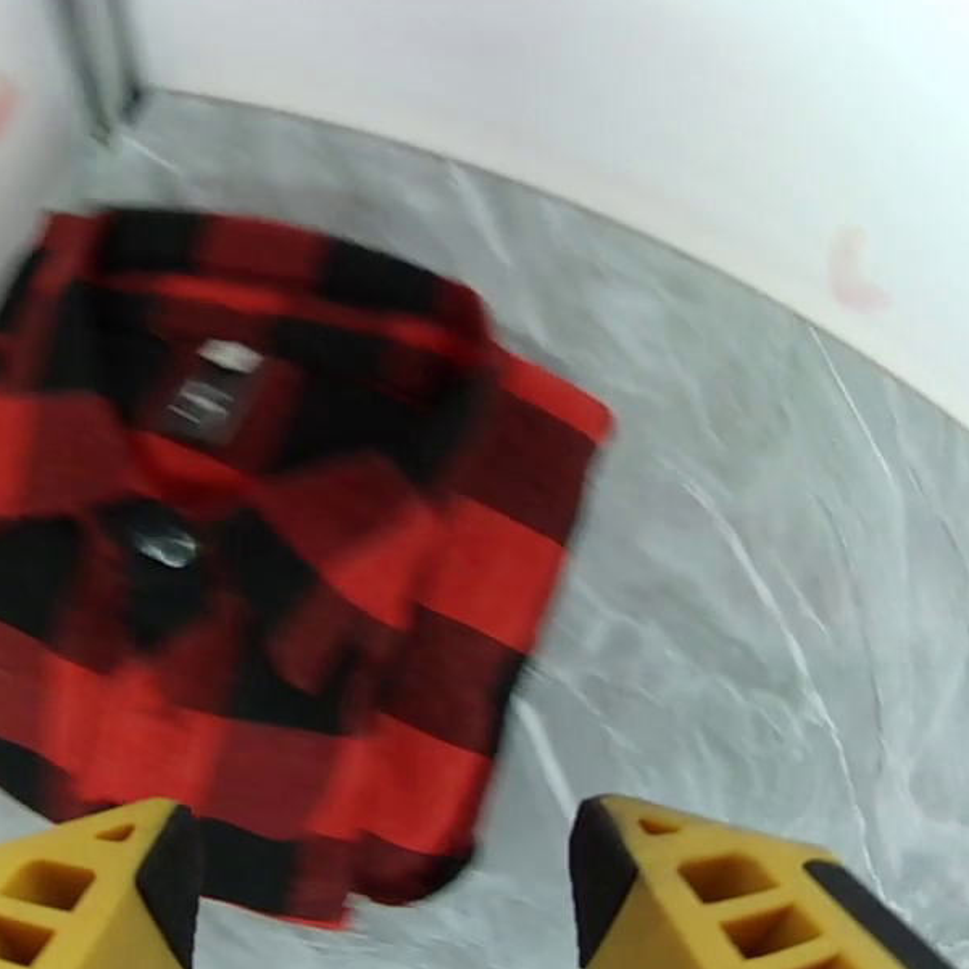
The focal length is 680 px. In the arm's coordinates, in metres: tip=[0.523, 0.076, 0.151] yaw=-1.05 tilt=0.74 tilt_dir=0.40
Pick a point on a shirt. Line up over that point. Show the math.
Shirt: pixel (199, 557)
Spot straight below the gripper: (357, 754)
Gap right in the picture ≈ -0.044 m
Gap up in the picture ≈ 0.054 m
Picture right, in the arm's axes = (cos(yaw), sin(yaw)) = (cos(-1.05), sin(-1.05)) = (0.498, -0.867)
Picture up, in the arm's axes = (-sin(yaw), cos(yaw)) = (0.867, 0.498)
Move = gap right · picture right + gap up · picture up = -0.044 · (0.498, -0.867) + 0.054 · (0.867, 0.498) = (0.025, 0.065) m
New position = tip + move = (0.523, 0.076) + (0.025, 0.065) = (0.548, 0.141) m
Length of the move = √(0.025² + 0.065²) = 0.070 m
Lined up already (within 0.02 m)? 0.070 ≥ 0.02, so no
